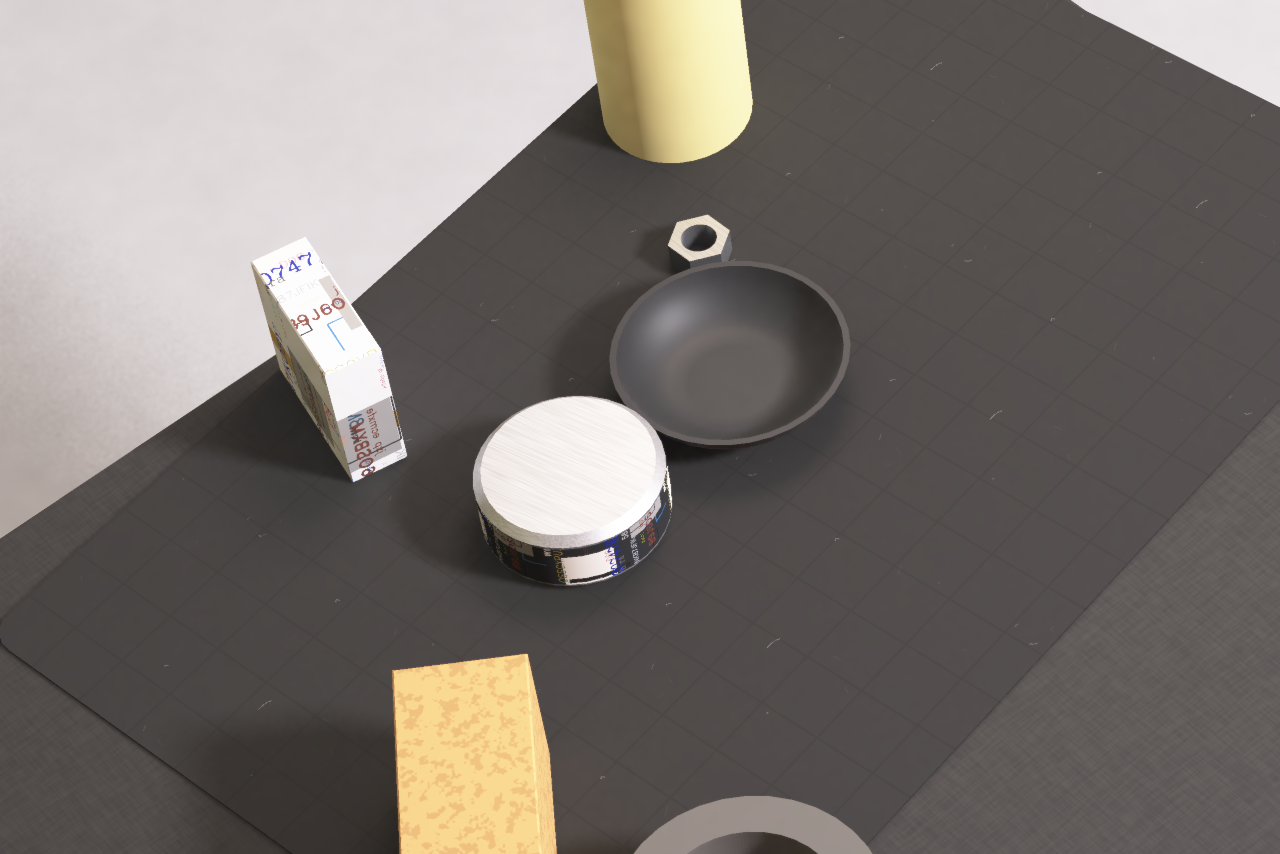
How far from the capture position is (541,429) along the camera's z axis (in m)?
1.681

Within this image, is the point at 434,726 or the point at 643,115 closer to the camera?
the point at 434,726

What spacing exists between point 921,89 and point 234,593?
42.0 cm

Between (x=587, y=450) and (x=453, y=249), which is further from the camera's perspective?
(x=453, y=249)

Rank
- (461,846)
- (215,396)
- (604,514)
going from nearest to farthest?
(461,846)
(604,514)
(215,396)

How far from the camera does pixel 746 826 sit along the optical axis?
1522 mm

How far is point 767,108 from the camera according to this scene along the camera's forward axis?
6.033 ft

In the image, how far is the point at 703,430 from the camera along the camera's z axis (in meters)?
1.709

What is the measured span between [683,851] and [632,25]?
0.425 metres

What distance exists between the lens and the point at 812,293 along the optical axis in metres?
1.730

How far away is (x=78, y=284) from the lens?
2798 millimetres

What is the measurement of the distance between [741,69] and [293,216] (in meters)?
1.056

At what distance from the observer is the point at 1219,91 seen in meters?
1.814

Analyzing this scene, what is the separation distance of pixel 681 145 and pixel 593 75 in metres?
1.073

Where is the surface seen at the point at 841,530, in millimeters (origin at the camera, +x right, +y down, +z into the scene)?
(88, 45, 1672)

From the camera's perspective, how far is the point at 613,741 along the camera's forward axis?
1614 mm

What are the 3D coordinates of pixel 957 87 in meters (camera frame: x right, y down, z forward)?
(0.152, -0.163, 1.834)
